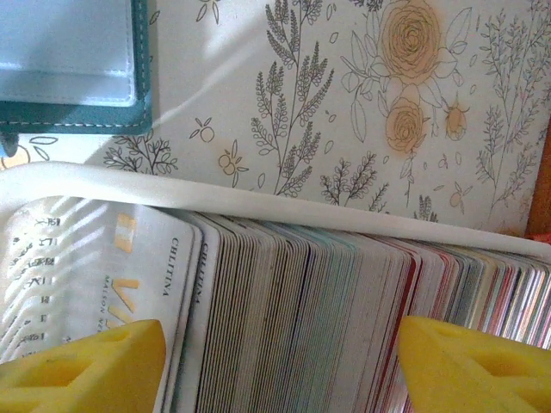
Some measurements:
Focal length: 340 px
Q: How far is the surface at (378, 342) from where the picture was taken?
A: 12.0cm
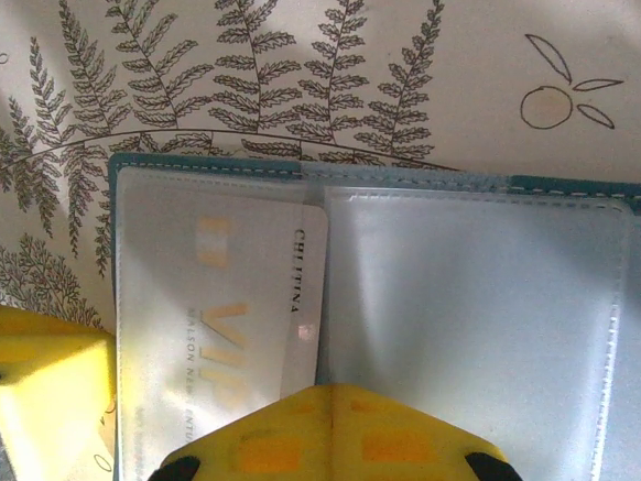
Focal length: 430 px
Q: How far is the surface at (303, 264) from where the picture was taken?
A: 9.3cm
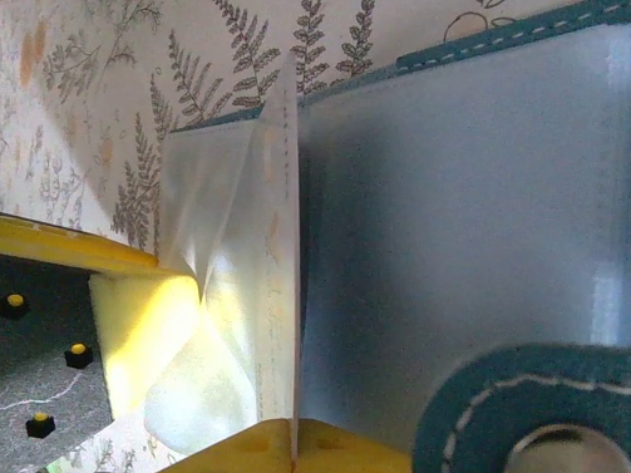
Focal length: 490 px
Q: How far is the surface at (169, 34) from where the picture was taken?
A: 17.9cm
